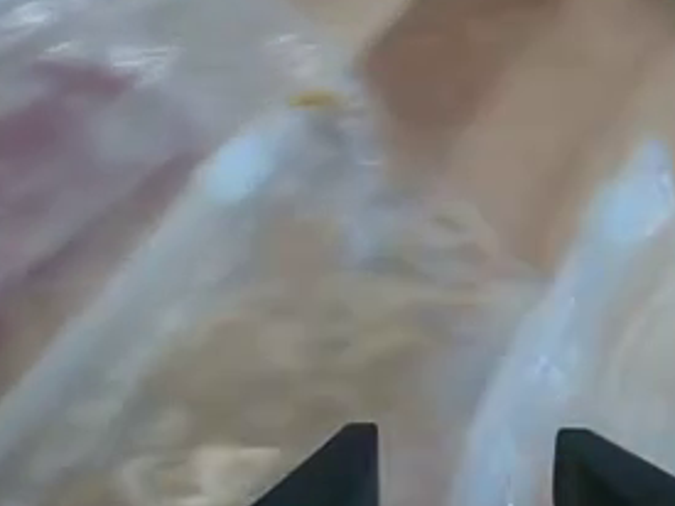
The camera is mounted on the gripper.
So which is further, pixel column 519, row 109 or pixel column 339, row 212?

Pixel column 519, row 109

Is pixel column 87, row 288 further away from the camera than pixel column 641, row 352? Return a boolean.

False

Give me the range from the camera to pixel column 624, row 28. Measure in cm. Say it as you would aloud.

Twenty-two centimetres

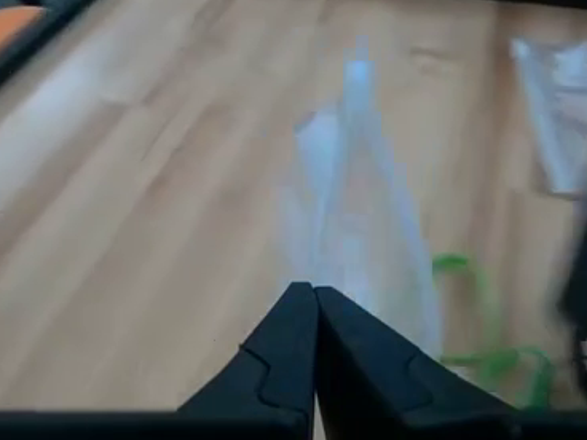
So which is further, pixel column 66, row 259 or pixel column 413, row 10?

Pixel column 413, row 10

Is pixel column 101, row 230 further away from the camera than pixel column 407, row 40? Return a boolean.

False

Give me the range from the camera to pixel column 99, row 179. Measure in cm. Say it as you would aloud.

Thirty-five centimetres

